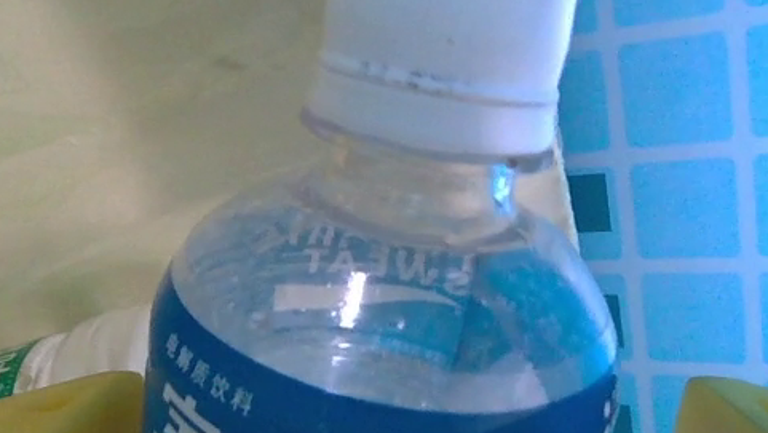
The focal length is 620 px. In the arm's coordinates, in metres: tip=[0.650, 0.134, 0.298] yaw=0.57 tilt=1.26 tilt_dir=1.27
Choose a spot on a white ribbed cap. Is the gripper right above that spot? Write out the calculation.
White ribbed cap: pixel (444, 47)
Where the gripper would land: (412, 406)
Error right in the image ≈ -0.024 m (measured in the arm's xy plane; from this camera angle, the point appears right of the landing spot)
Error up in the image ≈ 0.046 m
Image right, in the arm's axes = (cos(yaw), sin(yaw)) = (cos(0.57), sin(0.57)) = (0.842, 0.540)
Image up, in the arm's axes = (-sin(yaw), cos(yaw)) = (-0.540, 0.842)
Move = error right × image right + error up × image up = -0.024 × (0.842, 0.540) + 0.046 × (-0.540, 0.842) = (-0.045, 0.026) m
Target = tip + move = (0.650, 0.134) + (-0.045, 0.026) = (0.605, 0.160) m
Distance to move = √((-0.045)² + 0.026²) = 0.052 m
Lined up (within 0.02 m)? 0.052 ≥ 0.02, so no
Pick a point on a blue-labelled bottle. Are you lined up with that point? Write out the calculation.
Blue-labelled bottle: pixel (380, 374)
Where the gripper would land: (412, 406)
Error right in the image ≈ -0.024 m
Error up in the image ≈ 0.008 m
Image right, in the arm's axes = (cos(yaw), sin(yaw)) = (cos(0.57), sin(0.57)) = (0.842, 0.540)
Image up, in the arm's axes = (-sin(yaw), cos(yaw)) = (-0.540, 0.842)
Move = error right × image right + error up × image up = -0.024 × (0.842, 0.540) + 0.008 × (-0.540, 0.842) = (-0.025, -0.006) m
Target = tip + move = (0.650, 0.134) + (-0.025, -0.006) = (0.625, 0.128) m
Distance to move = √((-0.025)² + (-0.006)²) = 0.026 m
Lined up (within 0.02 m)? 0.026 ≥ 0.02, so no
